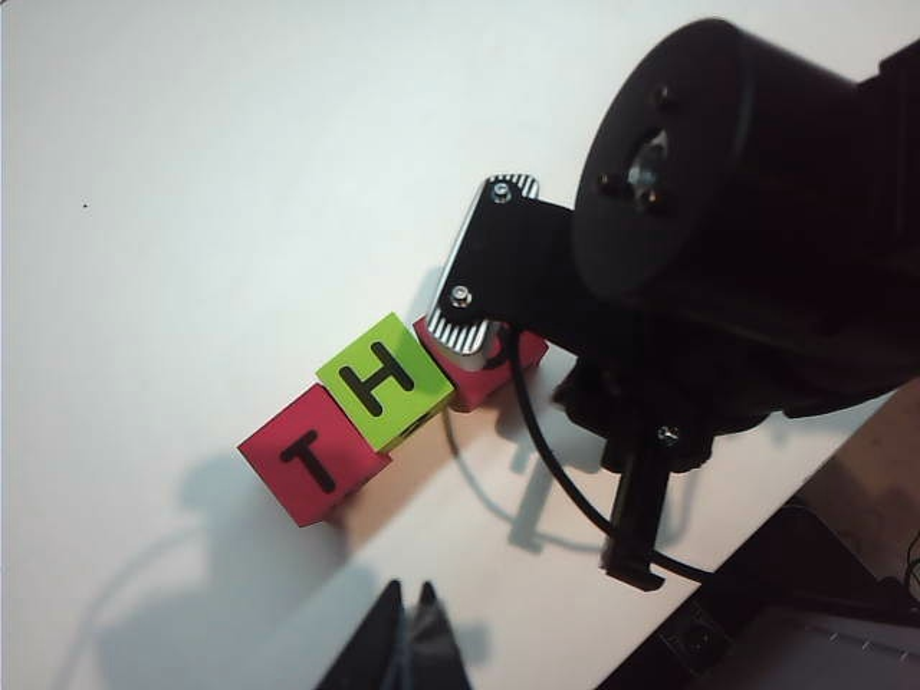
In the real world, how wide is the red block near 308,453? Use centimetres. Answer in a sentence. The red block near 308,453 is roughly 4.9 centimetres across.
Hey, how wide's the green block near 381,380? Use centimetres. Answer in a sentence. To fit around the green block near 381,380, the fingers should spread 5.0 centimetres.
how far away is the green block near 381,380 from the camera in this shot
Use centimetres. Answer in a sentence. The estimated depth of the green block near 381,380 from the camera is 32.9 centimetres.
